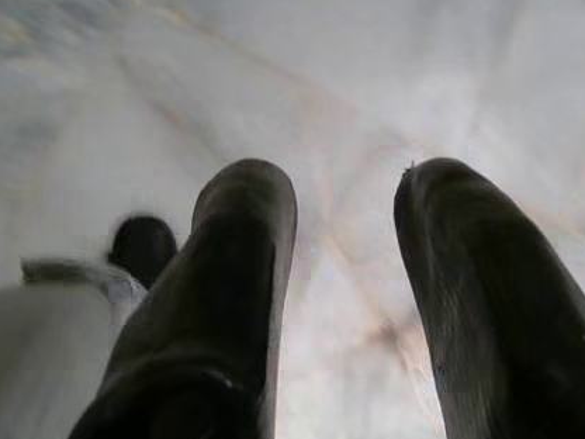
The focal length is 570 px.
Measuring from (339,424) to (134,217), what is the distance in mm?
321

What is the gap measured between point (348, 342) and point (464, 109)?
29.7 cm

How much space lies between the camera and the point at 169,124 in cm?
60.5

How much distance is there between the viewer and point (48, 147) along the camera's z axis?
1.952 ft

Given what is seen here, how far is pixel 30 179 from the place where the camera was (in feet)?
1.95

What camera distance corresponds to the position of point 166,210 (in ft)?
1.99

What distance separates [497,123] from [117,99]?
0.42m

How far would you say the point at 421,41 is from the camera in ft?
2.06

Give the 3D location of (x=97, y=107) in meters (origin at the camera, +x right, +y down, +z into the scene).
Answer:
(-0.199, -0.114, 0.599)

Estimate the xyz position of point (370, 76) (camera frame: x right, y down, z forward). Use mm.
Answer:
(87, -157, 624)

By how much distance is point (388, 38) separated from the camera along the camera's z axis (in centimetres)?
62.5

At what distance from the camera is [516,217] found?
75 mm

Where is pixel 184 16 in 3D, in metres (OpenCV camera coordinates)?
(-0.111, -0.211, 0.606)

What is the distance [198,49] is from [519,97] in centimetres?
36.6

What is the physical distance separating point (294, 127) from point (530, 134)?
0.28 metres

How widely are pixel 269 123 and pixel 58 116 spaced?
0.703 feet

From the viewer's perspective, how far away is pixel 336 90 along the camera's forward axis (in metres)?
0.62

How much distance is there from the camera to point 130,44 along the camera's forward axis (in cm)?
60.2
